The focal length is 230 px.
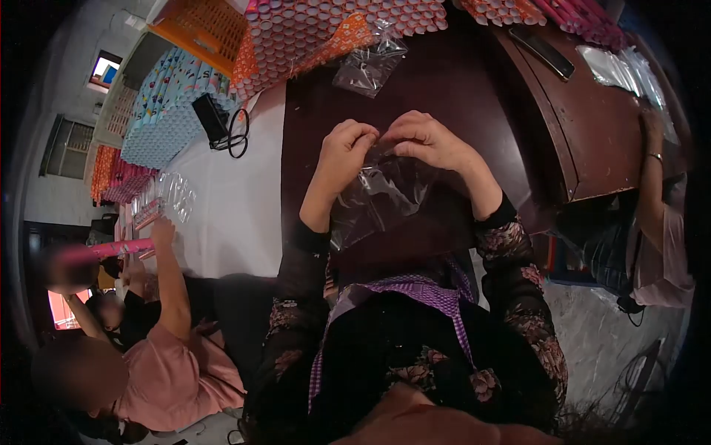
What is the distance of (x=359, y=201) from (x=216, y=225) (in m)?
0.46

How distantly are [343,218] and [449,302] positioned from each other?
24.6cm

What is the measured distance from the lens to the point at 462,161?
27.5cm

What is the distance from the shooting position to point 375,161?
410 millimetres

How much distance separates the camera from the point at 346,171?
29.8 cm

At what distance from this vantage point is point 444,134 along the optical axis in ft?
0.86

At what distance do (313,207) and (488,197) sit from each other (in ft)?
0.83

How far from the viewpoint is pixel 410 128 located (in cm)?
28.9

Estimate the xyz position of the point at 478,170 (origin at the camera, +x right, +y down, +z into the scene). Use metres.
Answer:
(0.172, -0.073, 0.278)

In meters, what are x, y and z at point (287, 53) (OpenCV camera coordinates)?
(-0.173, -0.436, 0.447)

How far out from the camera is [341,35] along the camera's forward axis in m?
0.40

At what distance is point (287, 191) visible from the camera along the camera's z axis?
1.691 ft

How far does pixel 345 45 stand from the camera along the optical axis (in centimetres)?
42.6

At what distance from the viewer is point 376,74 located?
0.45 meters

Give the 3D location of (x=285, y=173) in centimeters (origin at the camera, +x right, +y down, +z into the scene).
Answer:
(-16.8, -12.1, 52.1)
